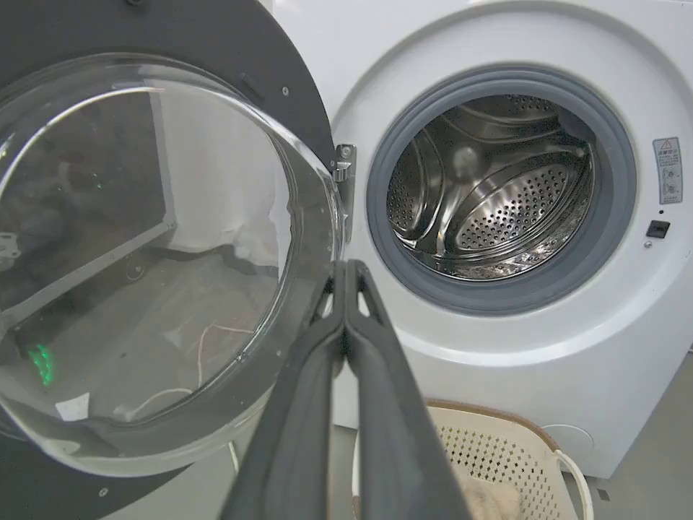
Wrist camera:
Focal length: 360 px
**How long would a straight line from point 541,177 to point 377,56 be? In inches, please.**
21.6 inches

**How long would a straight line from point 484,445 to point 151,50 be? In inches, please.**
26.8 inches

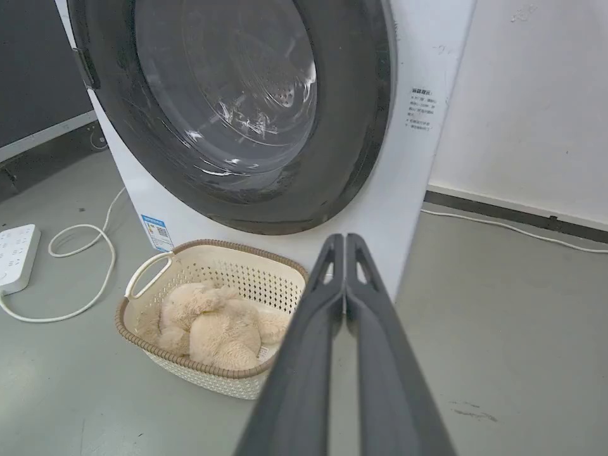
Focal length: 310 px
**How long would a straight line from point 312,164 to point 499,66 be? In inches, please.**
24.7 inches

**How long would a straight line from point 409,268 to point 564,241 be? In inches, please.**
19.8 inches

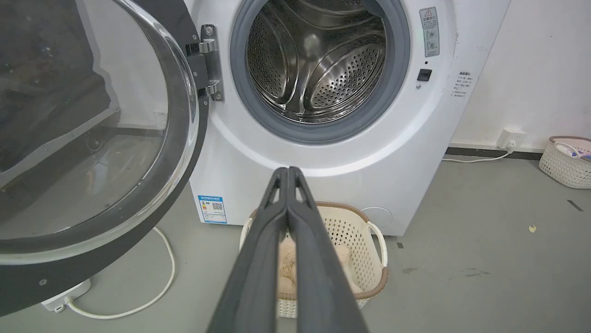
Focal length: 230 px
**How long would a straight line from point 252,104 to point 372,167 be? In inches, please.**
12.1 inches

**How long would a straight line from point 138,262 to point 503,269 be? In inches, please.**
40.0 inches

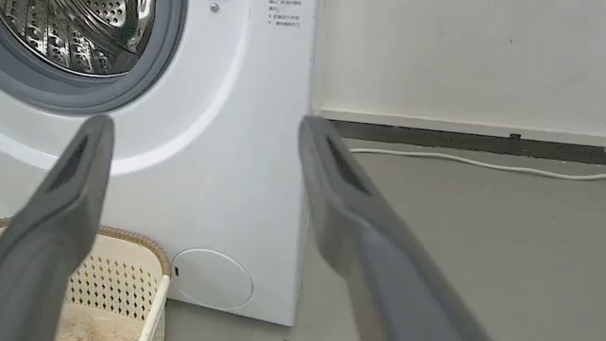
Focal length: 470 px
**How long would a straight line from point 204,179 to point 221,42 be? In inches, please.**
6.5 inches

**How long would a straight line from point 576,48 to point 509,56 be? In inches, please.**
4.3 inches

